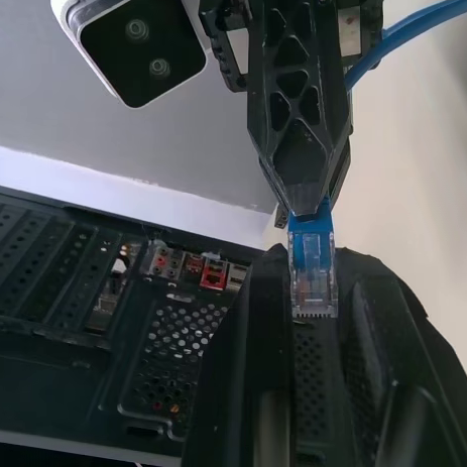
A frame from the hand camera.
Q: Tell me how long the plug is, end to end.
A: 0.9 in.
